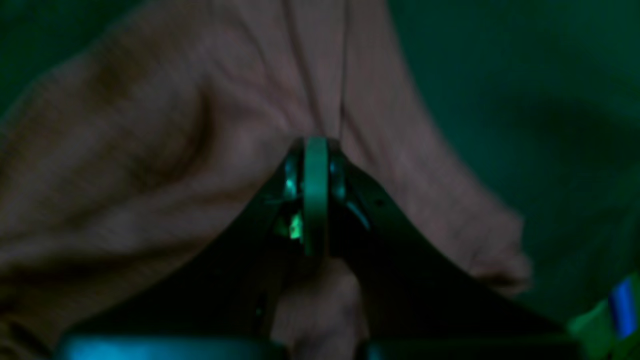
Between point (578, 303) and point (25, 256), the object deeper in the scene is point (578, 303).
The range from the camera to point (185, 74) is 12.6 cm.
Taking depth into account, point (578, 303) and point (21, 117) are 31.0 cm apart.
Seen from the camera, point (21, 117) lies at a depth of 12.2 cm.
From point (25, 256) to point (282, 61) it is 15.4 cm.
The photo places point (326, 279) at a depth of 14.5 cm.
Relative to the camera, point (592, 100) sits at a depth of 14.6 cm.
